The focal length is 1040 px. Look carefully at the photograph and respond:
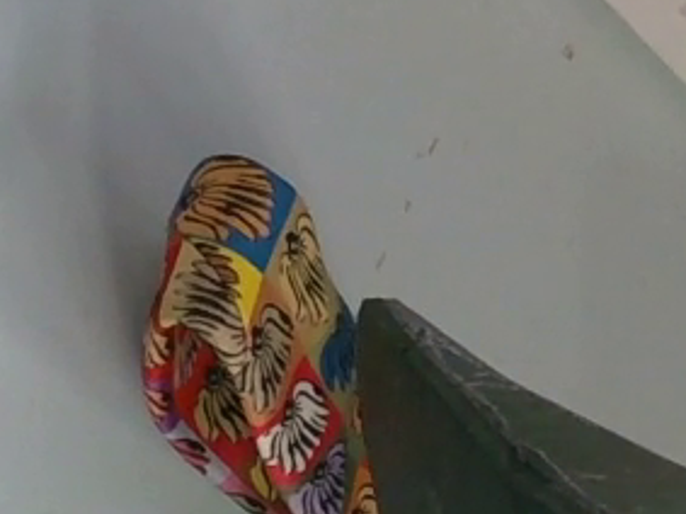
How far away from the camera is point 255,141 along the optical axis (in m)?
0.218

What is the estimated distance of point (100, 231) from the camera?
0.634 feet

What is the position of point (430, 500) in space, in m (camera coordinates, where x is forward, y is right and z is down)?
(0.114, 0.008, 0.026)

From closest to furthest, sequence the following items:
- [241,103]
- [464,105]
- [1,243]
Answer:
[1,243] → [241,103] → [464,105]

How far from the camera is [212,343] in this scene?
159 mm

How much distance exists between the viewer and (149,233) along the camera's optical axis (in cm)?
20.0

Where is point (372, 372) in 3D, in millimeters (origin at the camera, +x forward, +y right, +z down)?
(143, 3, 15)

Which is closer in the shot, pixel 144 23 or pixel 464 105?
pixel 144 23

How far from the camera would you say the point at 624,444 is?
0.100 meters

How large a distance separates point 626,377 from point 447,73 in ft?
0.333

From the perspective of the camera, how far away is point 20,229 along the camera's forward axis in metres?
0.183

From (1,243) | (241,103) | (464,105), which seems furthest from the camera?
(464,105)

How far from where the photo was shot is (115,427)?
0.196 meters

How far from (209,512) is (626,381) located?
13.7 centimetres

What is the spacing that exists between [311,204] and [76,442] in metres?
0.072

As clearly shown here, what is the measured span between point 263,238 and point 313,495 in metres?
0.058

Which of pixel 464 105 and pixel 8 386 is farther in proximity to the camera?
pixel 464 105

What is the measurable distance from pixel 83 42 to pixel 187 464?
0.084m

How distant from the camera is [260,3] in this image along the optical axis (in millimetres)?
218

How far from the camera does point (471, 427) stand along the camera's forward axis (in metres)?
0.101

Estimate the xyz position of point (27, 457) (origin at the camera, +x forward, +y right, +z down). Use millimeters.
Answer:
(184, -57, 36)

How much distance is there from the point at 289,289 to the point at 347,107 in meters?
0.071
